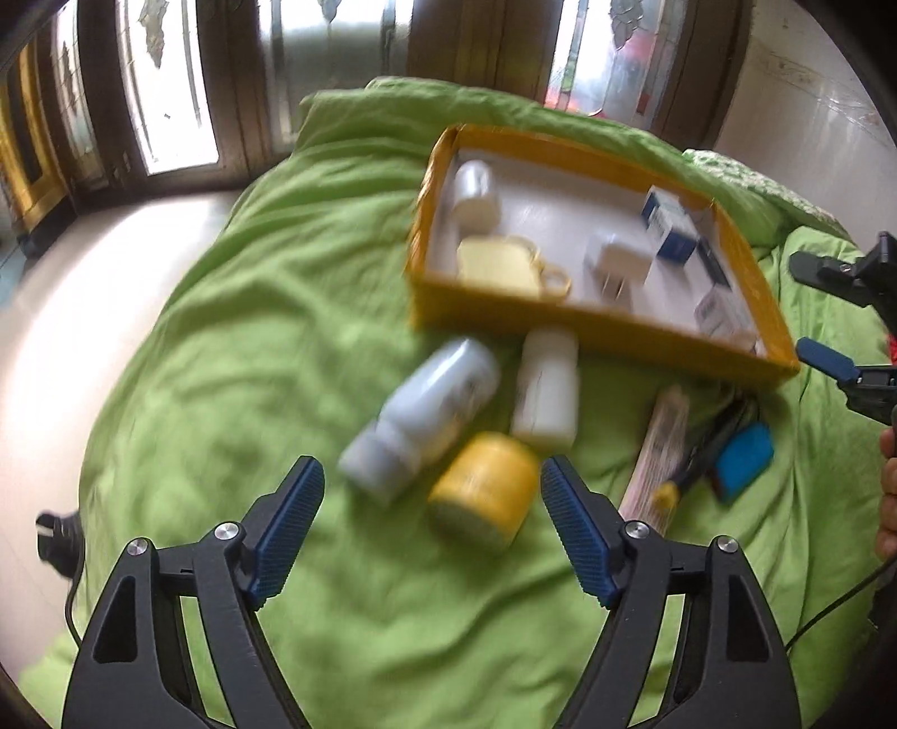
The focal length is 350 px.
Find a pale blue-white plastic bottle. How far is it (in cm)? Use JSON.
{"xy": [424, 418], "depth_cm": 13.9}
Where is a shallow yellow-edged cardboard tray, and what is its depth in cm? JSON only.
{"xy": [589, 326], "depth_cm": 16.5}
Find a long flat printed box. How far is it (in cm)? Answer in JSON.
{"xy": [659, 449], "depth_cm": 15.8}
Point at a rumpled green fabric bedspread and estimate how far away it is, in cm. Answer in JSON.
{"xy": [236, 314], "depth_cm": 17.6}
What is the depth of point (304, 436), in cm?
14.6
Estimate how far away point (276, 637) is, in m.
0.10
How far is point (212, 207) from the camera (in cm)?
107.4
